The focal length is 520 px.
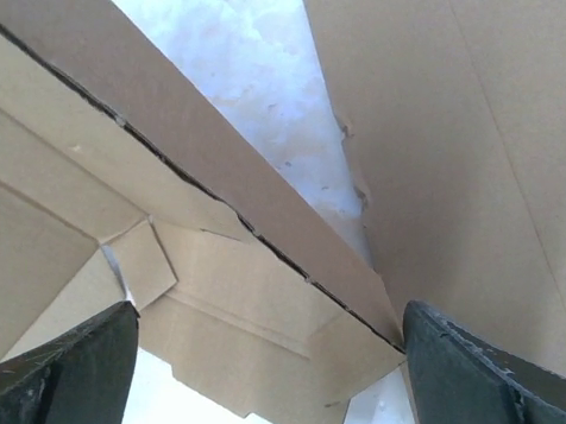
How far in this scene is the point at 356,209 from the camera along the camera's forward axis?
0.715 feet

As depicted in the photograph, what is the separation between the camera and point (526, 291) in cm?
18.1

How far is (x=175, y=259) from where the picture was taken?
0.236 meters

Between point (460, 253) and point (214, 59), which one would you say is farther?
point (214, 59)

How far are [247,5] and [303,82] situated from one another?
0.061 m

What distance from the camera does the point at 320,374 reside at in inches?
6.98

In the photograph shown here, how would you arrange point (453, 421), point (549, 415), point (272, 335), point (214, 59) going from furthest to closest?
point (214, 59) → point (272, 335) → point (453, 421) → point (549, 415)

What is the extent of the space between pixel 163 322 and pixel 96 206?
61 millimetres

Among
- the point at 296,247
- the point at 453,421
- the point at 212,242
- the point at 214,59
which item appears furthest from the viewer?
the point at 214,59

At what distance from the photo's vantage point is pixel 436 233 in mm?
200

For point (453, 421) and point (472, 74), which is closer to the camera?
point (453, 421)

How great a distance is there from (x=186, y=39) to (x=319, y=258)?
18.1 centimetres

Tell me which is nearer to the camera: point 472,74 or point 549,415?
point 549,415

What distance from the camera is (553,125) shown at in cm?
19.3

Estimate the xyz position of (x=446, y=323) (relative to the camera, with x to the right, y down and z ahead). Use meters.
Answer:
(0.040, 0.027, 0.123)

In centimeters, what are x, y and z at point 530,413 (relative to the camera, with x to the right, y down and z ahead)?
(3.7, 3.0, 7.5)

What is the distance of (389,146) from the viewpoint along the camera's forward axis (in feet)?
0.715

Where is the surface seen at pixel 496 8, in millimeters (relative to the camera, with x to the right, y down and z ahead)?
(88, -83, 214)

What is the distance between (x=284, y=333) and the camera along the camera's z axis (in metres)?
0.190

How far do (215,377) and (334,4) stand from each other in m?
0.179

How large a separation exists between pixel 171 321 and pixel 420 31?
0.168 m

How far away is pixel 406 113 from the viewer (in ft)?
0.718

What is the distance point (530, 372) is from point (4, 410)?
90 millimetres
